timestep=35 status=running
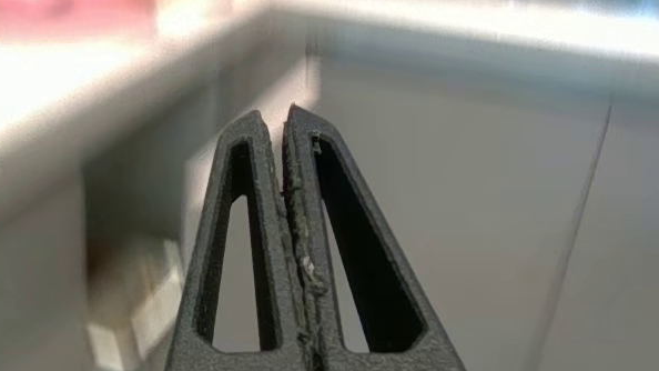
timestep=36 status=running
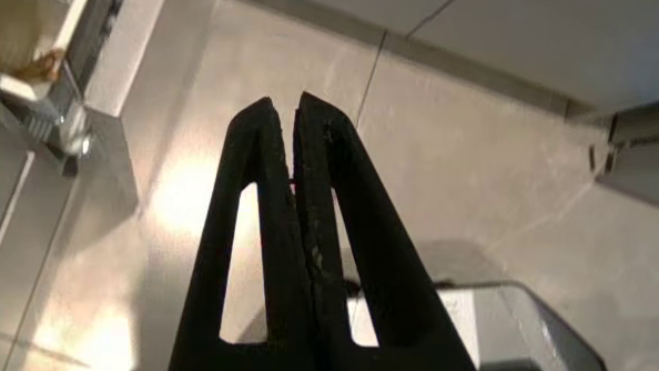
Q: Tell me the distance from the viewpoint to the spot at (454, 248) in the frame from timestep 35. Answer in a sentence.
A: In camera coordinates, the spot at (454, 248) in the frame from timestep 35 has a depth of 87.0 centimetres.
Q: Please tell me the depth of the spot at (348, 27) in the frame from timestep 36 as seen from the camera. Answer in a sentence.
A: Looking through the camera, the spot at (348, 27) in the frame from timestep 36 is about 116.3 centimetres away.
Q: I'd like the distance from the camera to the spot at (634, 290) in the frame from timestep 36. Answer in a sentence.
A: The spot at (634, 290) in the frame from timestep 36 is at a depth of 125.7 centimetres.
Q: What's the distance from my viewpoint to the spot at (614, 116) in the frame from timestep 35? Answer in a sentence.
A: The camera depth at the spot at (614, 116) in the frame from timestep 35 is 76.5 centimetres.
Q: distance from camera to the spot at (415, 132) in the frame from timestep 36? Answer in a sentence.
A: The camera depth at the spot at (415, 132) in the frame from timestep 36 is 119.2 centimetres.
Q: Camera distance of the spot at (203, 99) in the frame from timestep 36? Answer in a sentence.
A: The spot at (203, 99) in the frame from timestep 36 has a depth from the camera of 111.2 centimetres.
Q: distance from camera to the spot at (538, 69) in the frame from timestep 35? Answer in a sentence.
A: The camera's distance to the spot at (538, 69) in the frame from timestep 35 comes out to 75.9 centimetres.
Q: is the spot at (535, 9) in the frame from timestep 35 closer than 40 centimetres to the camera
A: no
